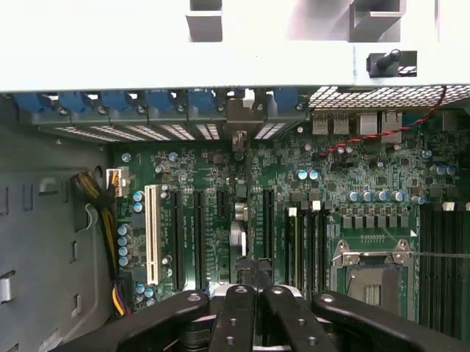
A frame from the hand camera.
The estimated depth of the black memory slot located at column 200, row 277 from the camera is 26 centimetres.
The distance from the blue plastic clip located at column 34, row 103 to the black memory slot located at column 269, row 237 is 20 centimetres.
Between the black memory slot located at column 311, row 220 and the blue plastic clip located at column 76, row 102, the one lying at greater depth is the black memory slot.
